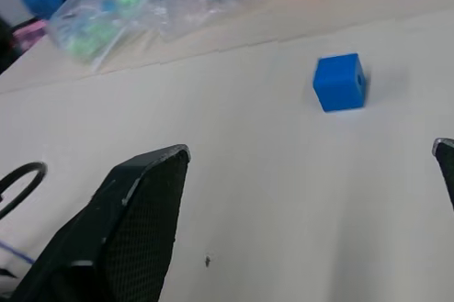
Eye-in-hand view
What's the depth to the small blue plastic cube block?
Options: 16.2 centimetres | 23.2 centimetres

23.2 centimetres

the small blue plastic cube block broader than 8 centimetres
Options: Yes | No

No

